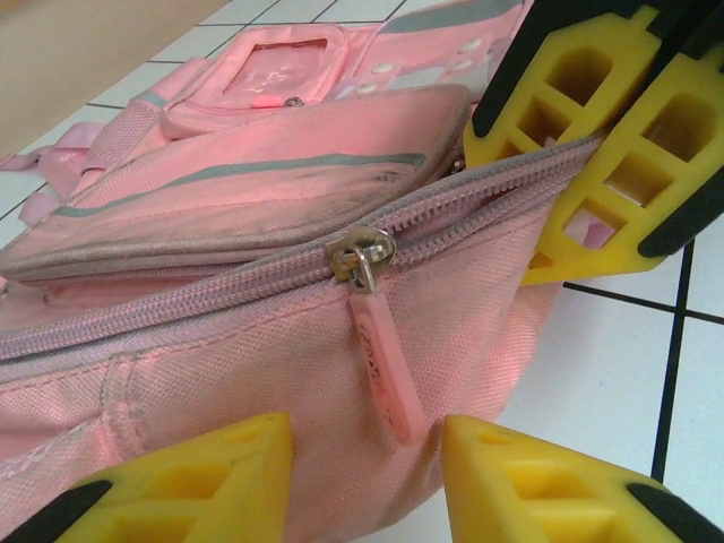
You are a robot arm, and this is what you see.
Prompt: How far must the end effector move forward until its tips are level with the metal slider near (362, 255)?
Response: 0.7cm

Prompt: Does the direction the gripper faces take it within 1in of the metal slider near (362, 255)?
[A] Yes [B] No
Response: [B] No

